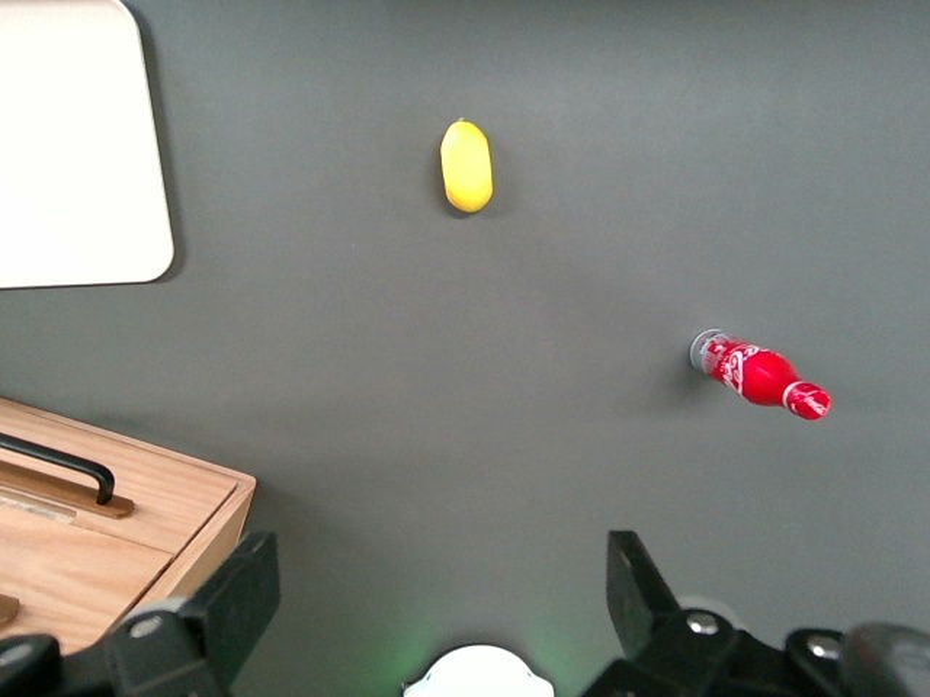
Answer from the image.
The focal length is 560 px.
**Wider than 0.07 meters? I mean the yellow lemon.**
No

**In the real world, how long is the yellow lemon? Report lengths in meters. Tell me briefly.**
It's 0.087 meters long.

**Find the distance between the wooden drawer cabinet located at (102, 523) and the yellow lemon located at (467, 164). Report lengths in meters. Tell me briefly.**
Estimated: 0.446 meters.

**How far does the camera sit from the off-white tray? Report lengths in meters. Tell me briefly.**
0.535 meters.

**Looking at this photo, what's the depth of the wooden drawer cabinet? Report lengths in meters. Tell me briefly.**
Its depth is about 0.467 meters.

